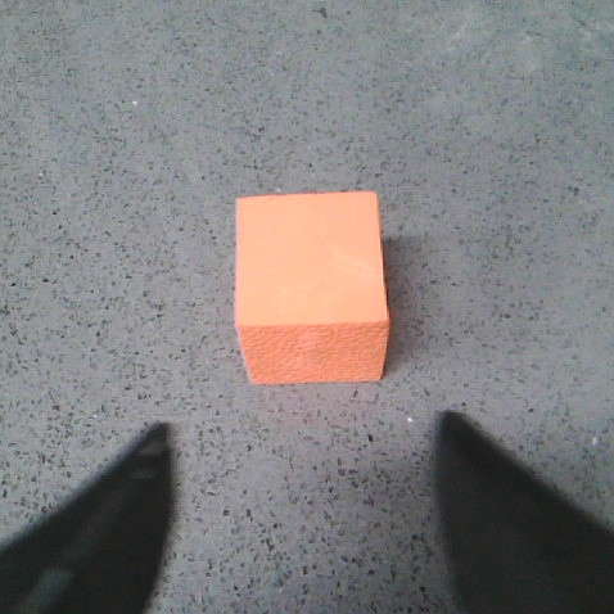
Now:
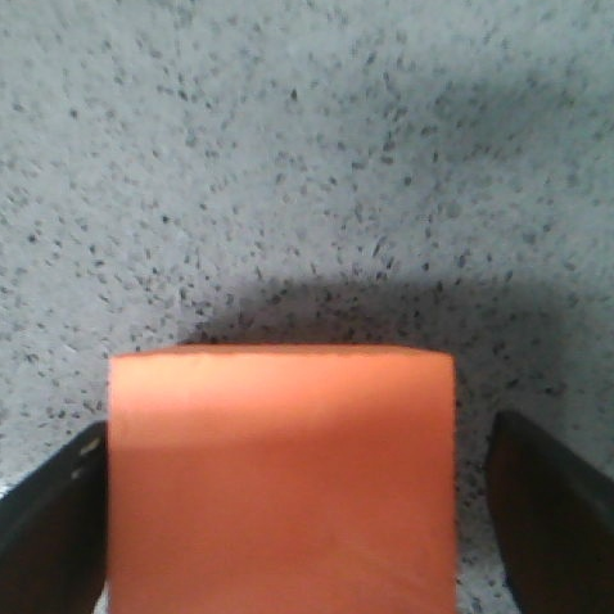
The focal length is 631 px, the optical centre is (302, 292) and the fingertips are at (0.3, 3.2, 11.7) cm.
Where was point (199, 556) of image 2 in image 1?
[275, 263]
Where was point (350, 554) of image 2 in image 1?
[337, 259]
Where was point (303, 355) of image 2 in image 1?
[315, 195]
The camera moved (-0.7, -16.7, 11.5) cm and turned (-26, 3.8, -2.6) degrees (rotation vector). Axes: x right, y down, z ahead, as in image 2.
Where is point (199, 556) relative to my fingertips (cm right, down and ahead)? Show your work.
Same point in image 1: (275, 263)
Lens distortion: small
Without the rotation = (275, 263) rotated by (26, -3.8, 2.6) degrees = (234, -56)
Disparity in y = -56 - 556 = -612 px
Pixels from centre = -56 - 292 = -348 px
Depth = (focal length · move down - pixels from centre · move ahead) / disparity = (631 · (-16.7) - (-348) · 11.5) / (-612) = (-10537.7 - (-4002)) / (-612) = -6535.7 / (-612) = 10.7 cm
Right of the camera = (x - centre x) · depth / focal length = (199 - 302) · 10.7 / 631 = -1.7 cm
Down from the camera = (y - centre y) · depth / focal length = (556 - 292) · 10.7 / 631 = 4.5 cm
Offset = (right, down, depth) - fingertips = (-1.7, 4.5, 10.7) - (0.3, 3.2, 11.7) = (-2.0, 1.3, -1.0) cm
Is that point where the fingertips would close? maybe
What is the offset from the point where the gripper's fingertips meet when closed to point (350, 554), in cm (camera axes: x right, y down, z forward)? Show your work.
Same point in image 1: (337, 259)
Lens distortion: small
Without the rotation = (337, 259) rotated by (26, -3.8, 2.6) degrees = (305, -56)
Disparity in y = -56 - 554 = -610 px
Pixels from centre = -56 - 292 = -348 px
Depth = (focal length · move down - pixels from centre · move ahead) / disparity = (631 · (-16.7) - (-348) · 11.5) / (-610) = (-10537.7 - (-4002)) / (-610) = -6535.7 / (-610) = 10.7 cm
Right of the camera = (x - centre x) · depth / focal length = (350 - 302) · 10.7 / 631 = 0.8 cm
Down from the camera = (y - centre y) · depth / focal length = (554 - 292) · 10.7 / 631 = 4.4 cm
Offset = (right, down, depth) - fingertips = (0.8, 4.4, 10.7) - (0.3, 3.2, 11.7) = (0.5, 1.2, -1.0) cm
Is that point where the fingertips would close? yes
